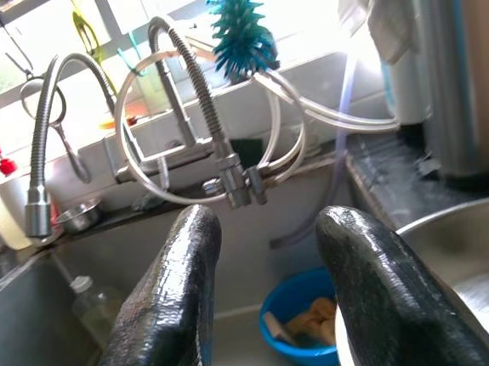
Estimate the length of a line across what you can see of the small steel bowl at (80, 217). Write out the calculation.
Real size ≈ 6.8 cm
Endpoints: (63, 225), (99, 209)
Apparent size = sqrt((99 - 63)^2 + (225 - 209)^2) = 39 px
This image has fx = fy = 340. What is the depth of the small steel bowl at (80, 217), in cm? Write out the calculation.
Depth = focal length * real size / apparent size = 340 * 6.8 / 39 = 59.3 cm
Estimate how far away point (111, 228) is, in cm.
56.5
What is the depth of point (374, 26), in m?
0.326
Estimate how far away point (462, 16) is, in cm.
22.7
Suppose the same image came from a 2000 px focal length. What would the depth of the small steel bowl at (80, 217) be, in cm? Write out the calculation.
Depth = focal length * real size / apparent size = 2000 * 6.8 / 39 = 348.7 cm
